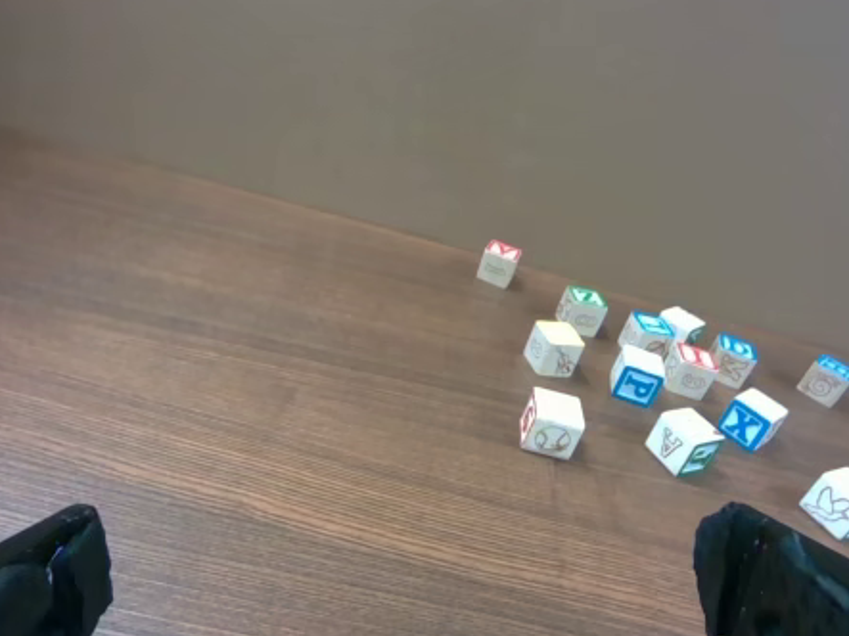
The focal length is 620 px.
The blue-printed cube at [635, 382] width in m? approximately 0.03 m
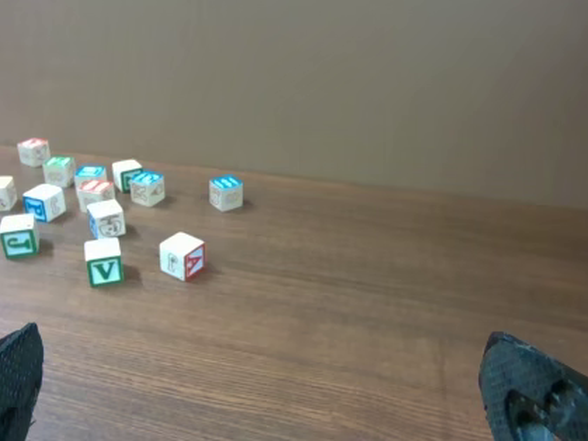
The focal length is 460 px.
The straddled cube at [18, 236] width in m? approximately 0.03 m
